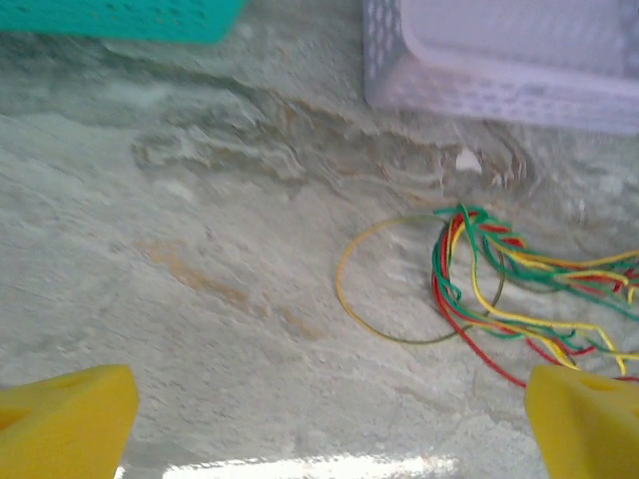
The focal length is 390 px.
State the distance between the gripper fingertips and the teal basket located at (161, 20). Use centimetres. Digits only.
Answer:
20.9
